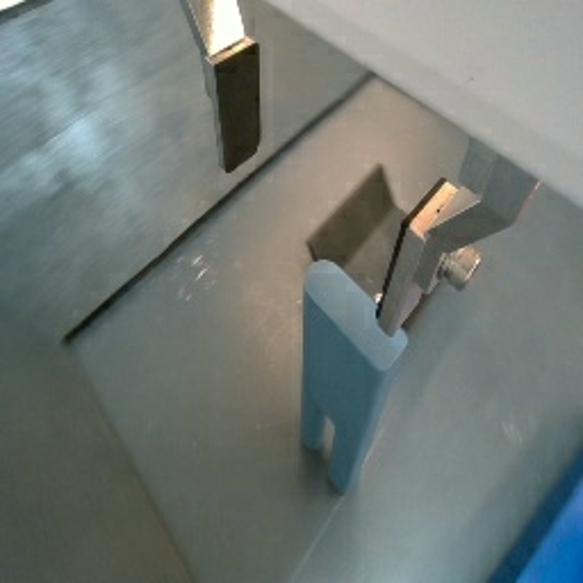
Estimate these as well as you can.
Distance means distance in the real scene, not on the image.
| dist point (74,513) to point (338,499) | 179 millimeters |
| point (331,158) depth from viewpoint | 449 millimeters |
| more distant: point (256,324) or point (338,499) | point (256,324) |
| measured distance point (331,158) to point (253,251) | 148 millimeters |
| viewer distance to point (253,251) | 381 millimeters |
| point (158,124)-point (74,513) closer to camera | point (74,513) |
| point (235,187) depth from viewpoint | 417 millimeters |
